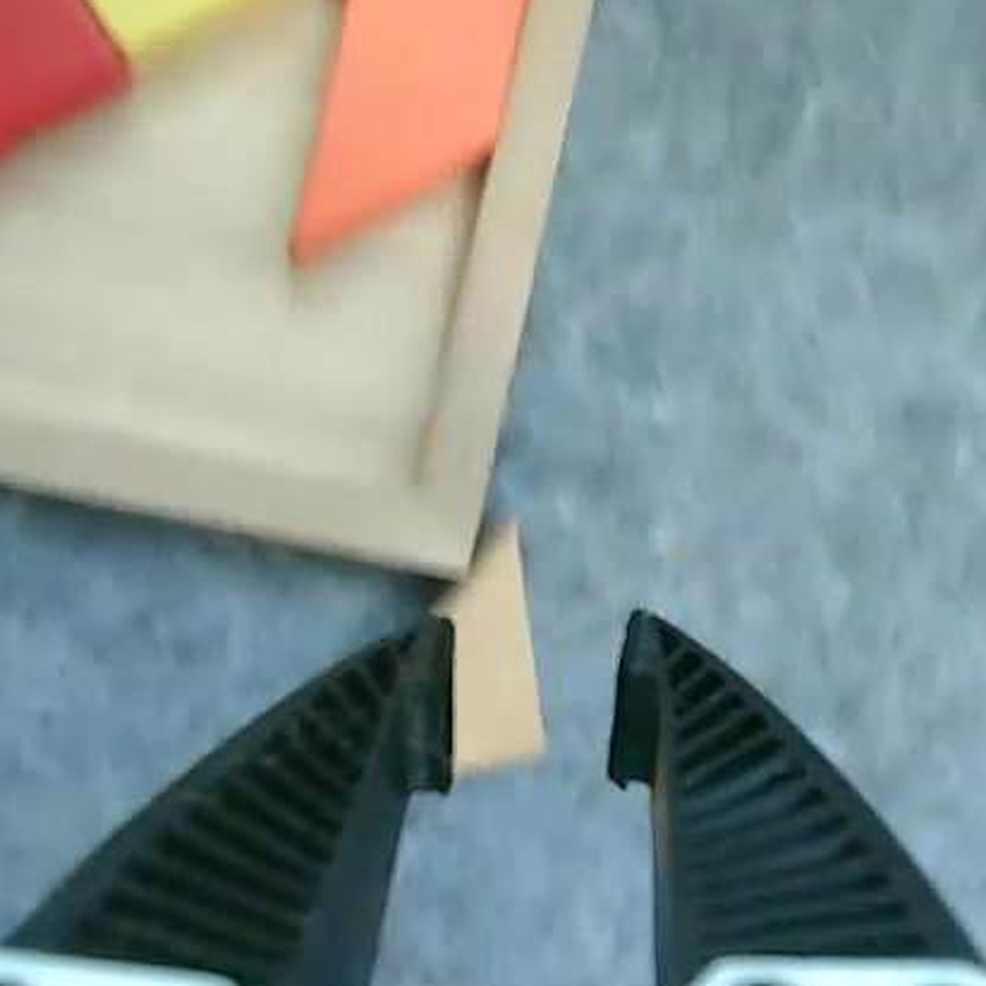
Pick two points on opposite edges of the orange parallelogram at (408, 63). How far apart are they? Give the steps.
True size ≈ 2.6 cm
Opposite edges: (337, 48), (507, 85)
Size in pixels = √((507 - 337)² + (85 - 48)²) = 174 px
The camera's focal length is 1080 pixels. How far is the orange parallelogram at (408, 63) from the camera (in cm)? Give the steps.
Depth = focal length × true size / size in pixels = 1080 × 2.6 / 174 = 16.1 cm
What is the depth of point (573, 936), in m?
0.164
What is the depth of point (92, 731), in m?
0.153
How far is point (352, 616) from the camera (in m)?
0.161
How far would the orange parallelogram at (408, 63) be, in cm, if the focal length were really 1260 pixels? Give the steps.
Depth = focal length × true size / size in pixels = 1260 × 2.6 / 174 = 18.8 cm
